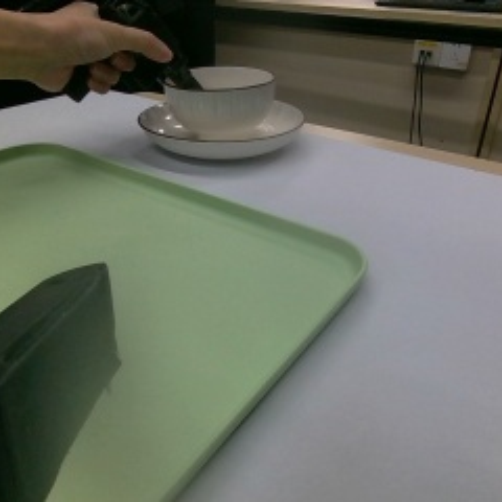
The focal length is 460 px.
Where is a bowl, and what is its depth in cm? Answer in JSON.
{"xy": [226, 107], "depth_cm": 43.4}
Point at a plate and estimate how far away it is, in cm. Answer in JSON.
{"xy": [260, 141], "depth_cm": 43.0}
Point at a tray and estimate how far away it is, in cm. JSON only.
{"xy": [233, 279], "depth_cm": 28.3}
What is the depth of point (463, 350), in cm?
23.9
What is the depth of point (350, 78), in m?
1.494
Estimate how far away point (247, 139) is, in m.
0.427
